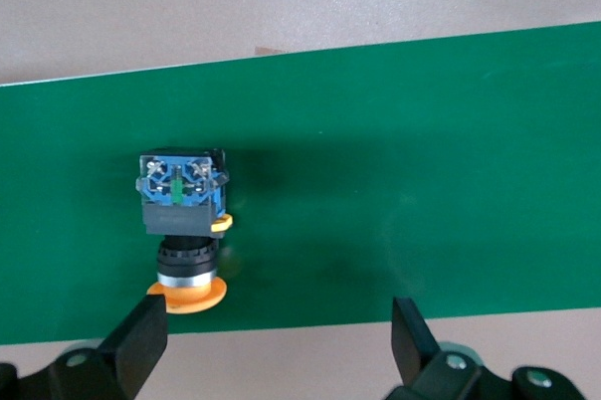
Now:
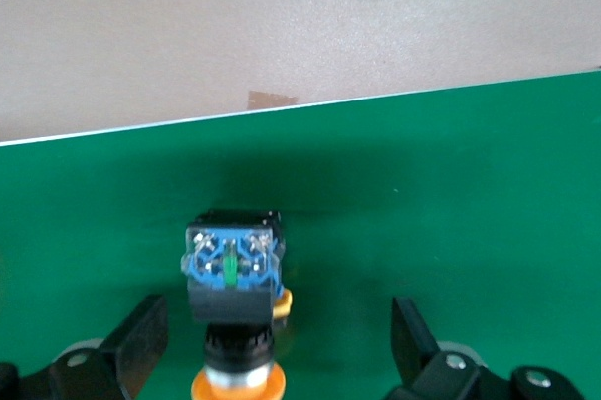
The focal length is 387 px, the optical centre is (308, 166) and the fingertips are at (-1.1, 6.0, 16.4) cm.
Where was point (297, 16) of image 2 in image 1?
out of view
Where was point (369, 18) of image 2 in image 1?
out of view
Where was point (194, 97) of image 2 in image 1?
[206, 51]
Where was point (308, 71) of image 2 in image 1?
[309, 29]
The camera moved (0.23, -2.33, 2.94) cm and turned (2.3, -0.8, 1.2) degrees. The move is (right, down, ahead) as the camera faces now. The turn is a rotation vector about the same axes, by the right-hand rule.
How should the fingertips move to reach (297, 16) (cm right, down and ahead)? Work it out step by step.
In image 1: out of view, so can't triangulate
Estimated depth ≈ 21.8 cm
Right of the camera = (x - centre x) × depth / focal length = (297 - 308) × 21.8 / 387 = -0.6 cm
Down from the camera = (y - centre y) × depth / focal length = (16 - 166) × 21.8 / 387 = -8.4 cm
From the fingertips = (right, down, depth) - fingertips = (-0.6, -8.4, 21.8) - (-1.1, 6.0, 16.4) = (0.5, -14.4, 5.4) cm
Is that point where the fingertips would close? no
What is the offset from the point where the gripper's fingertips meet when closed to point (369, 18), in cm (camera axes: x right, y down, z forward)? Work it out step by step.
In image 1: out of view, so can't triangulate
Estimated depth ≈ 21.6 cm
Right of the camera = (x - centre x) × depth / focal length = (369 - 308) × 21.6 / 387 = 3.4 cm
Down from the camera = (y - centre y) × depth / focal length = (18 - 166) × 21.6 / 387 = -8.3 cm
From the fingertips = (right, down, depth) - fingertips = (3.4, -8.3, 21.6) - (-1.1, 6.0, 16.4) = (4.5, -14.3, 5.2) cm
Is that point where the fingertips would close? no
